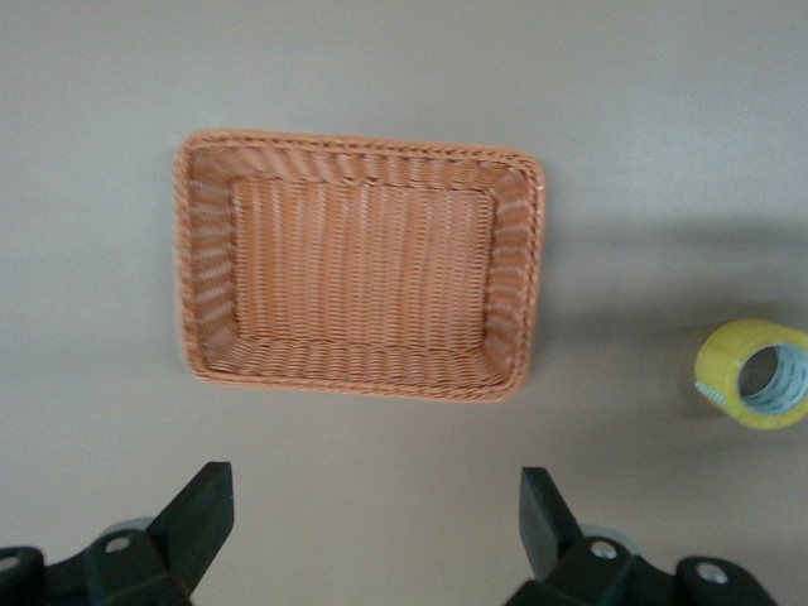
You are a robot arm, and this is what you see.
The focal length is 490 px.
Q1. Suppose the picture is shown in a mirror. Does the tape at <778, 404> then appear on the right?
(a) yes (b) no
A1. (b) no

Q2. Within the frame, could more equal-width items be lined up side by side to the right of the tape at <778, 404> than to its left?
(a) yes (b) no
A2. (b) no

